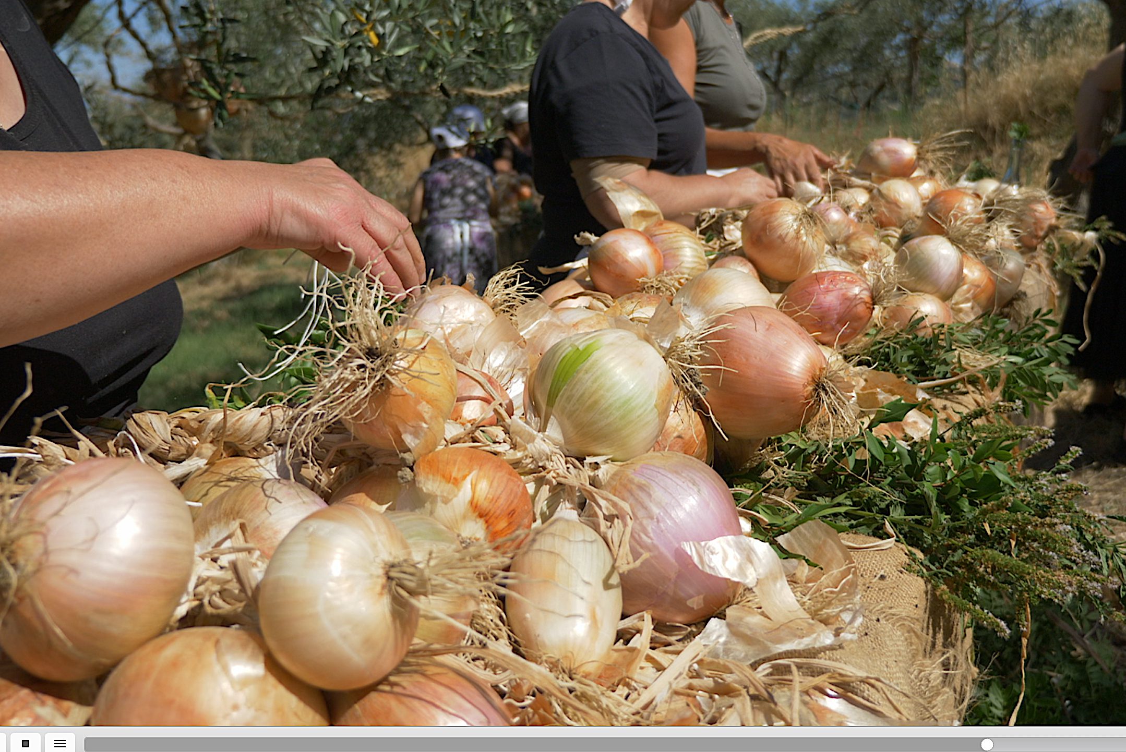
Measured point to point, the surface at (655, 573) and the yellow onion near (207, 683) are 10 in apart.
Measured point to point, the red onion near (670, 523) and the surface at (733, 461) are 8 in apart.
Measured point to point, the surface at (370, 227) and the surface at (1046, 555) are 20 in apart.
